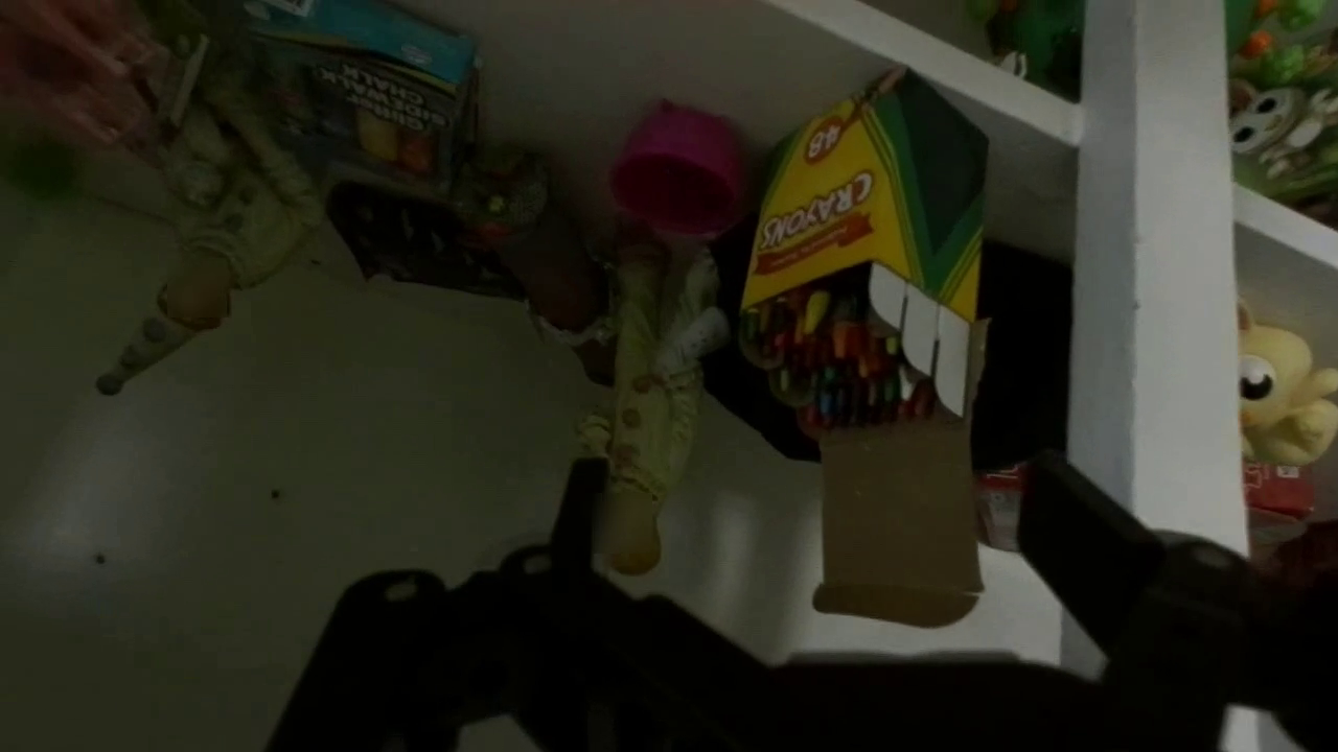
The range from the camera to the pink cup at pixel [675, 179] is 35.2 centimeters.
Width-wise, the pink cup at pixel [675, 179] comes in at 5.4 centimeters.
